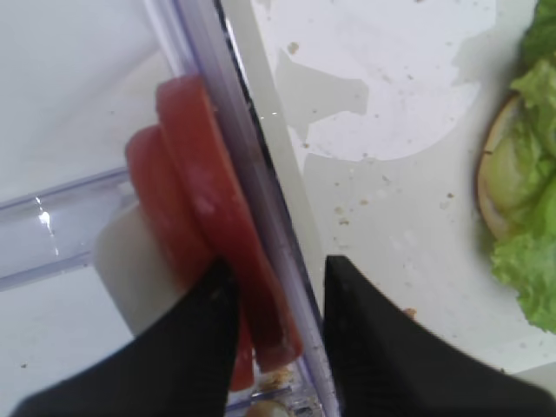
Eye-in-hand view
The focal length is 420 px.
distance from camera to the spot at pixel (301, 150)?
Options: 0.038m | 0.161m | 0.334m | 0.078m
0.161m
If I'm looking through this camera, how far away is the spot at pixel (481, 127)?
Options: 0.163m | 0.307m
0.163m
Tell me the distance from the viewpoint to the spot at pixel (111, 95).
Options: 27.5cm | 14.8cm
14.8cm
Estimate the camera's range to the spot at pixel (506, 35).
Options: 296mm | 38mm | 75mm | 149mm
149mm
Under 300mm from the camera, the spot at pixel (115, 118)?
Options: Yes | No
Yes
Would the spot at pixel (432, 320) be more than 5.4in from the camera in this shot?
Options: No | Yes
Yes
